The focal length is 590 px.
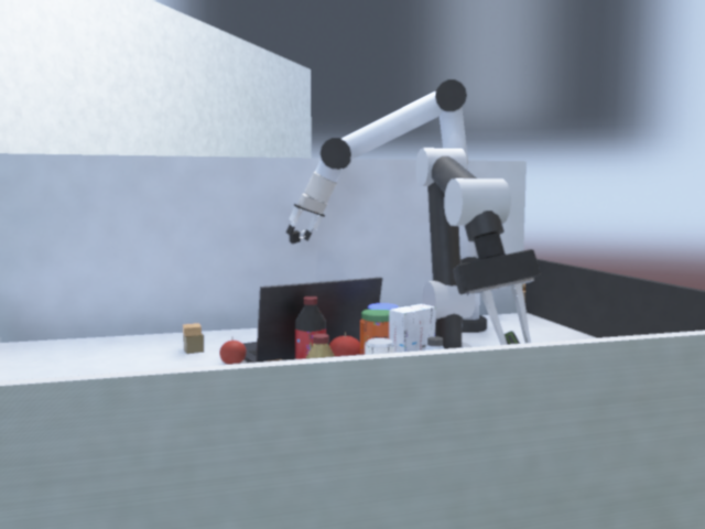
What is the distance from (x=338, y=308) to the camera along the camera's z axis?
1407 millimetres

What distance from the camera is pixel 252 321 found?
1.833m

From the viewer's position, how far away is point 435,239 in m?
1.407

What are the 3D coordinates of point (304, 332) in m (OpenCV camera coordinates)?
(-0.104, 0.148, 1.291)

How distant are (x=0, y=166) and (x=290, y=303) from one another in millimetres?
928

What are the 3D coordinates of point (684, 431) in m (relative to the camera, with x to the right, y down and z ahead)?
(0.554, 0.279, 0.990)

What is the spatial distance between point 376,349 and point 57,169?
112.6 centimetres

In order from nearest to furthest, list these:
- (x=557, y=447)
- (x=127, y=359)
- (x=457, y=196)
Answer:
(x=557, y=447)
(x=457, y=196)
(x=127, y=359)

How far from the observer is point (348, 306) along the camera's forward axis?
142.0 cm

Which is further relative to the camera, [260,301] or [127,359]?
[127,359]

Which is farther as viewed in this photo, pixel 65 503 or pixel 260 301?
pixel 260 301

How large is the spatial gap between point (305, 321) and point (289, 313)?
71 mm

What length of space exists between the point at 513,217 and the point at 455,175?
0.853 m

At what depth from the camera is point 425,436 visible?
86.9 cm

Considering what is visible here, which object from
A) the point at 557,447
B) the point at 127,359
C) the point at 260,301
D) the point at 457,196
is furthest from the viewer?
the point at 127,359

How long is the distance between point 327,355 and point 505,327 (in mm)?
846

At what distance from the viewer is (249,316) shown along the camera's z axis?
1.829 meters

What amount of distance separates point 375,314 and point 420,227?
2.462ft

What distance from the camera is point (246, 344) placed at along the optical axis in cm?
153.7

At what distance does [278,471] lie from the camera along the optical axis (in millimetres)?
817

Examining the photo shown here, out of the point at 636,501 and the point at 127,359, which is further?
the point at 127,359

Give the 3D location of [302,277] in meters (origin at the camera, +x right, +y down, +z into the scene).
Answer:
(-0.157, 0.040, 1.857)

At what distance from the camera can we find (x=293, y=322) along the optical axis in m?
1.360
